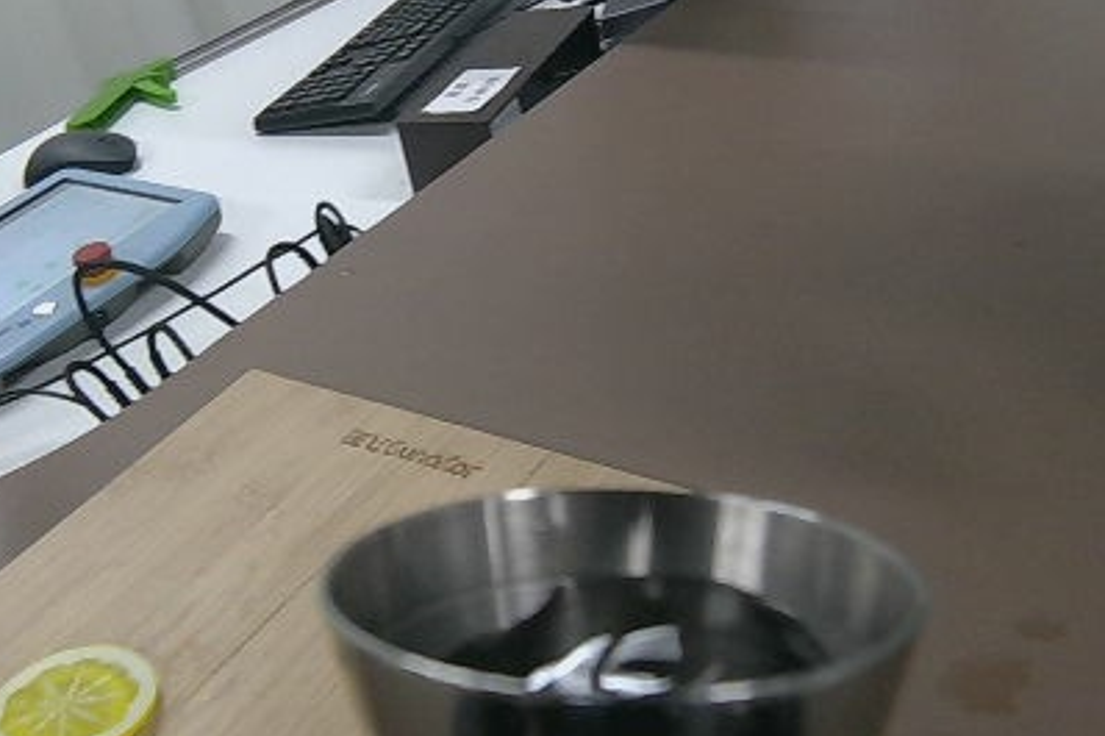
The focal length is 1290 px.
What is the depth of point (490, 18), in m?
1.30
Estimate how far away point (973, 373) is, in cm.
52.2
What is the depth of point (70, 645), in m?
0.47
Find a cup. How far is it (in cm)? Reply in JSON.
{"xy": [589, 715], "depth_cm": 8.4}
